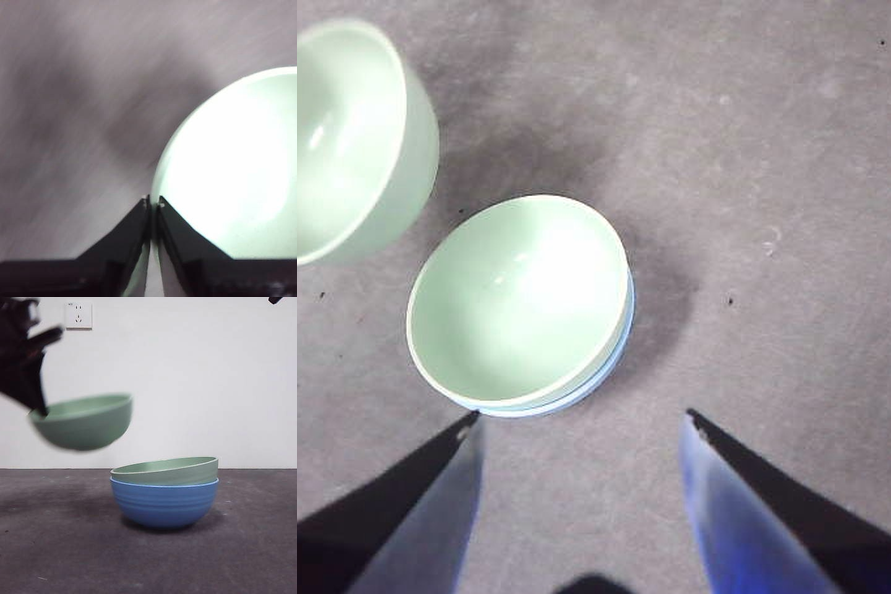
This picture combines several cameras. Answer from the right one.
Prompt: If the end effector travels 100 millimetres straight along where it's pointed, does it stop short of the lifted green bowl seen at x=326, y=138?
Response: Yes.

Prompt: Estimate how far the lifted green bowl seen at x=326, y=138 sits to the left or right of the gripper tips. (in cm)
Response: 16.5 centimetres left.

